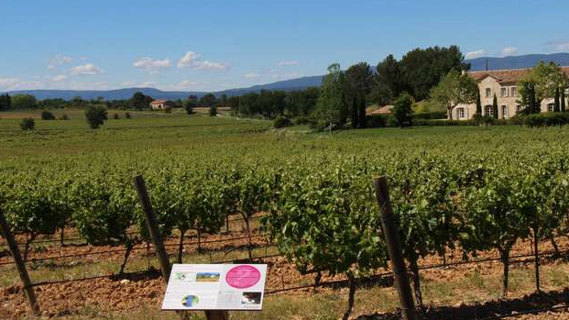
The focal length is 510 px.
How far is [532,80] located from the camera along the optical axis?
203 feet

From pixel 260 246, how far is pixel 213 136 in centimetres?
6676

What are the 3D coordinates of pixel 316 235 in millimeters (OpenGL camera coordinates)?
(464, -1088, -7316)

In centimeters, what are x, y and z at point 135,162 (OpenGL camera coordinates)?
(-1009, -19, -3412)

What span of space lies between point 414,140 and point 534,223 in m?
36.7

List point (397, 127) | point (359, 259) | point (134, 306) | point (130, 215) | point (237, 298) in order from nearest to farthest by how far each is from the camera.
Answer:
point (237, 298) → point (359, 259) → point (134, 306) → point (130, 215) → point (397, 127)

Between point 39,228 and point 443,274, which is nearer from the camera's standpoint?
point 443,274

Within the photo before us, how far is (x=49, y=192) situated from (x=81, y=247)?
2.32 metres

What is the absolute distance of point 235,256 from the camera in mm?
12795

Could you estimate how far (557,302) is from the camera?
727cm

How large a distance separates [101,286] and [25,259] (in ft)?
13.2

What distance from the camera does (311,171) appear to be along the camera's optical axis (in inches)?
607

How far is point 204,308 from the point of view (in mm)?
4781

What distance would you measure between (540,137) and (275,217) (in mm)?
34930

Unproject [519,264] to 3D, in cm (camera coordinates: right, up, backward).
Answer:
(467, -207, -1003)

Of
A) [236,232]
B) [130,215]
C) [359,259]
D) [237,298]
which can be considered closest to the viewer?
[237,298]

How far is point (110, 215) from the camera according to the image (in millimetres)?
12141

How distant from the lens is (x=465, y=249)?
7834mm

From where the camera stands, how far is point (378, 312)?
742 centimetres

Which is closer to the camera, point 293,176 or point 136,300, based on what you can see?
point 136,300

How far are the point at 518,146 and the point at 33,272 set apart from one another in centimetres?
2556

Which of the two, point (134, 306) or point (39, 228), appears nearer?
point (134, 306)

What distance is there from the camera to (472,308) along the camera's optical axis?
7.14 m
